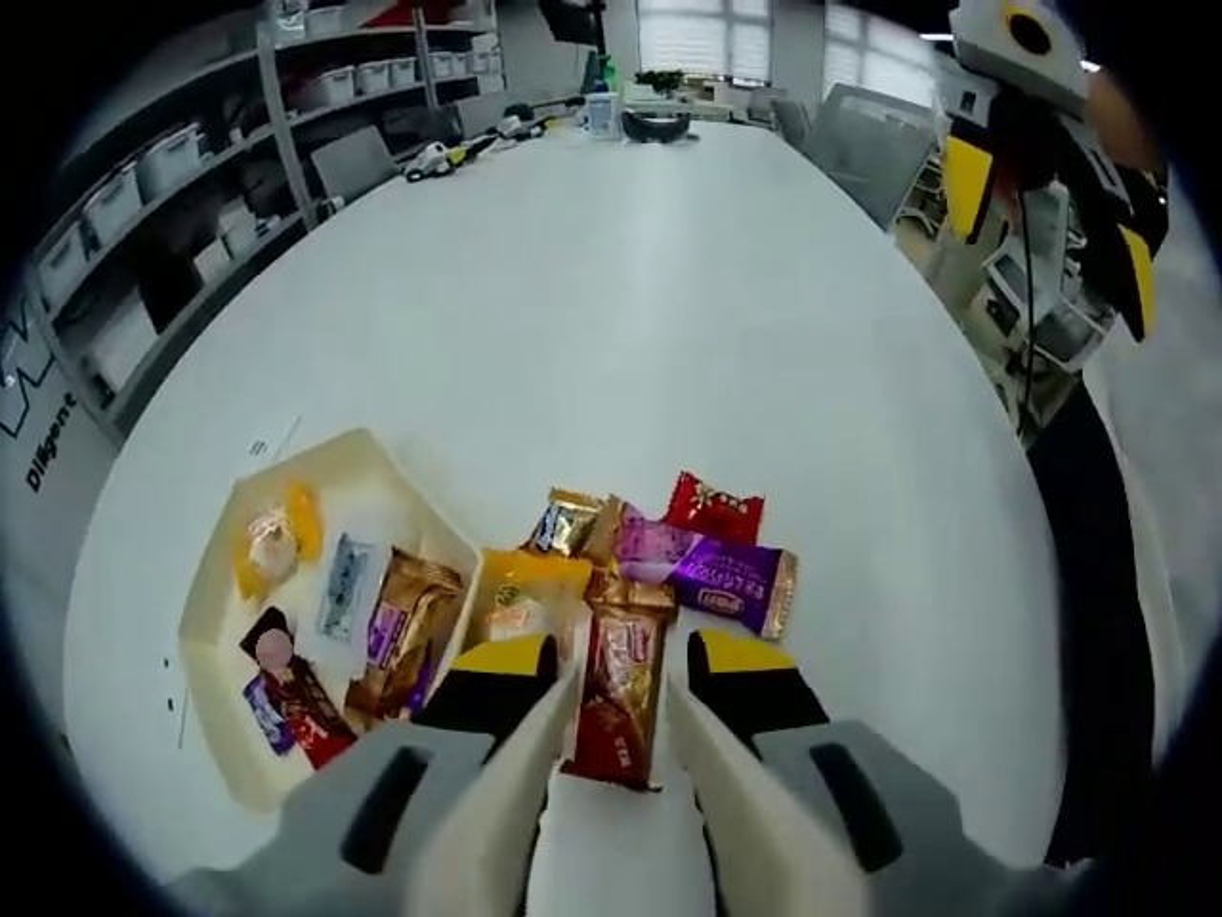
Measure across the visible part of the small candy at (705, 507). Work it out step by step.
Real size ≈ 4.2 cm
Opposite edges: (673, 496), (758, 525)
Apparent size = √((758 - 673)² + (525 - 496)²) = 90 px
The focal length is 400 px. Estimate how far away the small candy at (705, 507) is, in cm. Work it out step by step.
Depth = focal length · real size / apparent size = 400 · 4.2 / 90 = 18.7 cm
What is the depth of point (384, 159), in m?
1.564
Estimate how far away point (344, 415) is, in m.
0.241
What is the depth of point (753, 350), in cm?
25.4
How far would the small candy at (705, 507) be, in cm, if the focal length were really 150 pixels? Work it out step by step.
Depth = focal length · real size / apparent size = 150 · 4.2 / 90 = 7.0 cm
